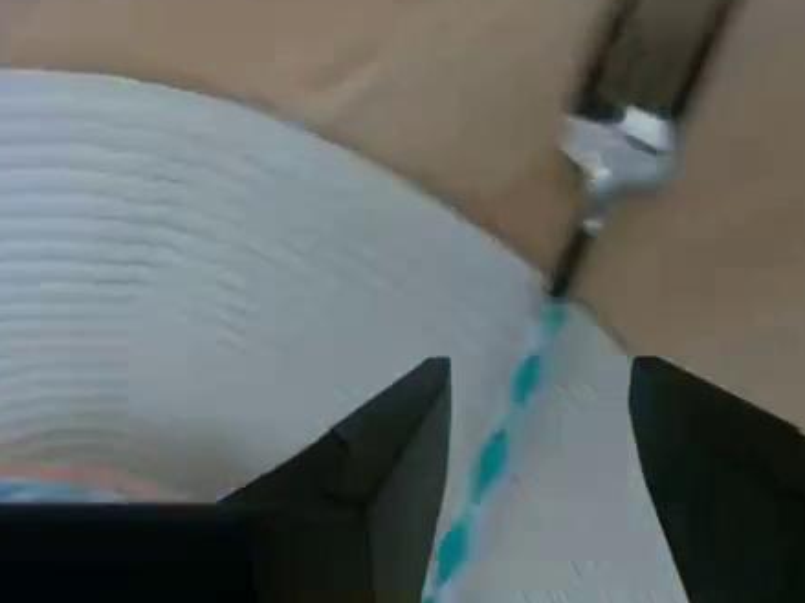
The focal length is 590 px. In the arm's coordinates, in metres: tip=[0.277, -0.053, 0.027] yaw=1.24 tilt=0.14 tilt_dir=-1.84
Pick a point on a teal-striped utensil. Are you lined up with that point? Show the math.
Teal-striped utensil: pixel (518, 402)
Where the gripper would land: (547, 312)
Error right in the image ≈ -0.006 m
Error up in the image ≈ -0.024 m
Image right, in the arm's axes = (cos(yaw), sin(yaw)) = (cos(1.24), sin(1.24)) = (0.325, 0.946)
Image up, in the arm's axes = (-sin(yaw), cos(yaw)) = (-0.946, 0.325)
Move = error right * image right + error up * image up = -0.006 * (0.325, 0.946) + (-0.024) * (-0.946, 0.325) = (0.021, -0.013) m
Goal = tip + move = (0.277, -0.053) + (0.021, -0.013) = (0.298, -0.066) m
Distance to move = sqrt(0.021^2 + (-0.013)^2) = 0.025 m
Lined up (within 0.02 m)? 0.025 >= 0.02, so no
